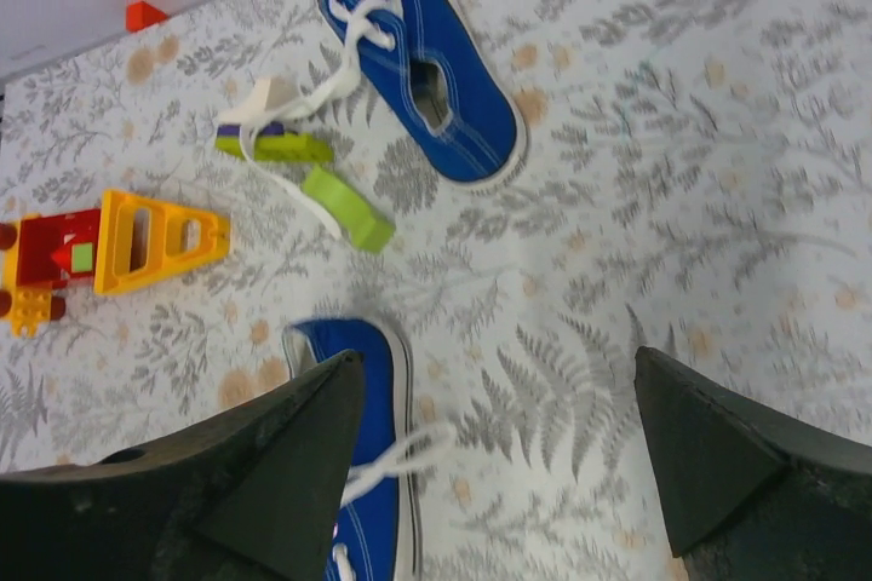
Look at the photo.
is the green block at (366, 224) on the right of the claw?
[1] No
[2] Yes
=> 1
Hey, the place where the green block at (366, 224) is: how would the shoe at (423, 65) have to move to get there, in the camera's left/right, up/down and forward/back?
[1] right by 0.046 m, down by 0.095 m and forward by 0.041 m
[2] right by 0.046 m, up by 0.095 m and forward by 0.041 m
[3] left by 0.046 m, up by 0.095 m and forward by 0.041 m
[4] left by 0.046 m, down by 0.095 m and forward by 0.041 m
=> 4
